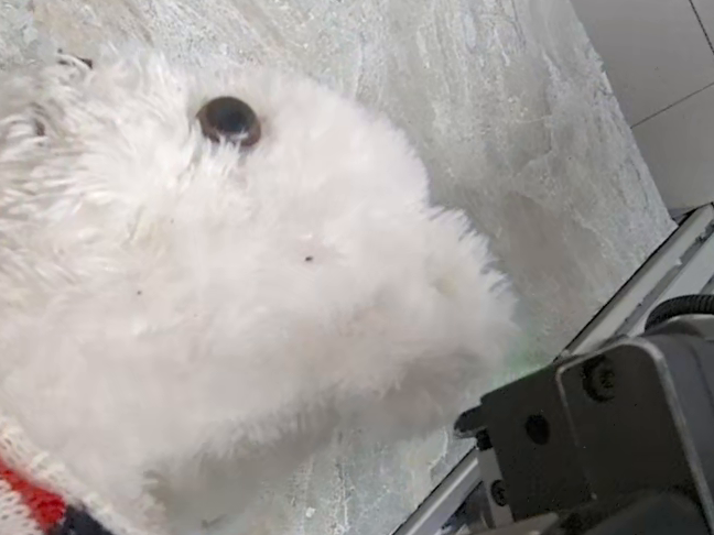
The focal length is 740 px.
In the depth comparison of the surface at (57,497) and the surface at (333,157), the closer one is the surface at (57,497).
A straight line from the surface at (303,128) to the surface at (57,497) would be 86 mm long.
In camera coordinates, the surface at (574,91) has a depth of 609 mm.
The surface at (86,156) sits 159 mm from the camera.
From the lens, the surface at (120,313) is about 151 mm away.
